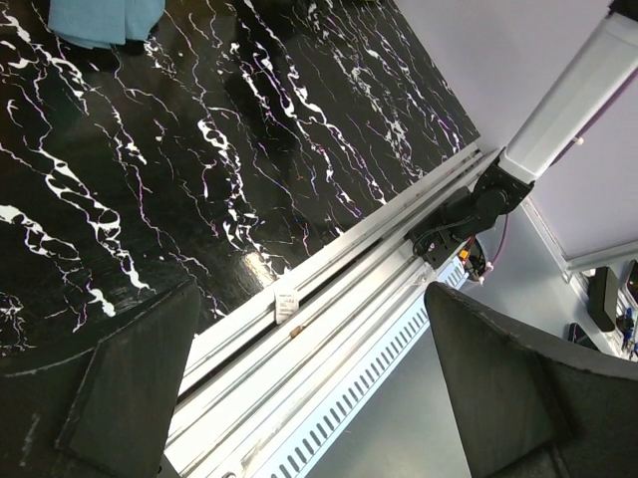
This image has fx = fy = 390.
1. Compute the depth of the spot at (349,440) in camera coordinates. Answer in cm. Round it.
Approximately 41 centimeters.
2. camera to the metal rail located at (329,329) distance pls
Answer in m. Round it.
Approximately 0.45 meters.
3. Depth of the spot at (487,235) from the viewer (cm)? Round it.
Approximately 70 centimeters.
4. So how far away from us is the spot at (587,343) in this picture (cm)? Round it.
Approximately 74 centimeters.
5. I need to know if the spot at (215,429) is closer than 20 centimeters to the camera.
No.
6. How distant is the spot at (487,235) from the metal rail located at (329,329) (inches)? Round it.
Approximately 16 inches.
